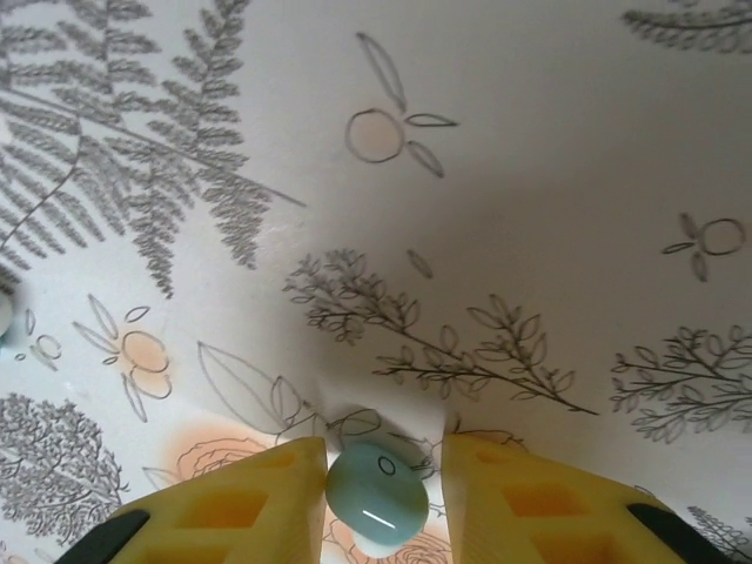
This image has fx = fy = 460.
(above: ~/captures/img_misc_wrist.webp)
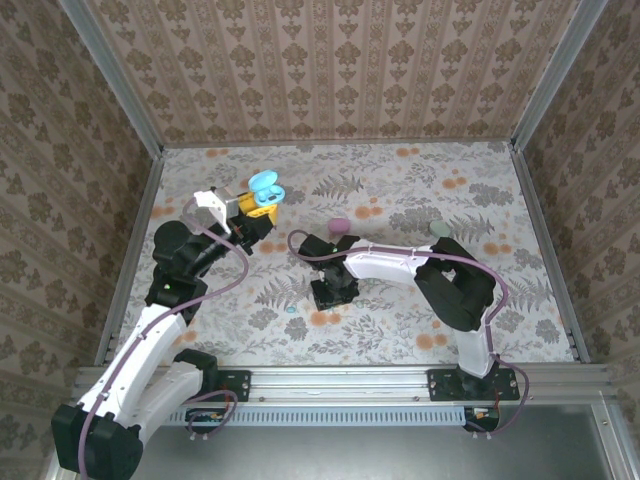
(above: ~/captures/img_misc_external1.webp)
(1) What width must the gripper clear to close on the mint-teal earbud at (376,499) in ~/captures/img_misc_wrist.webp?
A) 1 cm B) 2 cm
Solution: B
